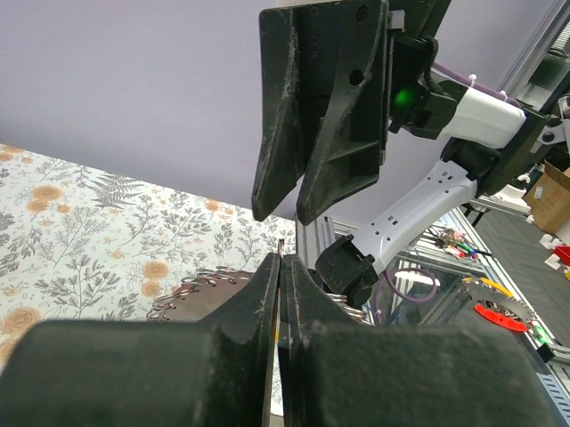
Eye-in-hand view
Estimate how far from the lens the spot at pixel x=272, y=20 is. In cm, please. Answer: 19.4
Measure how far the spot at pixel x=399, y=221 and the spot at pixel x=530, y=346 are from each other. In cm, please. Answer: 47.8
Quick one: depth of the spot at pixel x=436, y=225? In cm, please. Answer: 101.7
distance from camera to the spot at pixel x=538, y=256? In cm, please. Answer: 319.9
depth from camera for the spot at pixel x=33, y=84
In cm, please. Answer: 67.7
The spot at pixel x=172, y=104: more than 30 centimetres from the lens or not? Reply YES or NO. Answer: YES
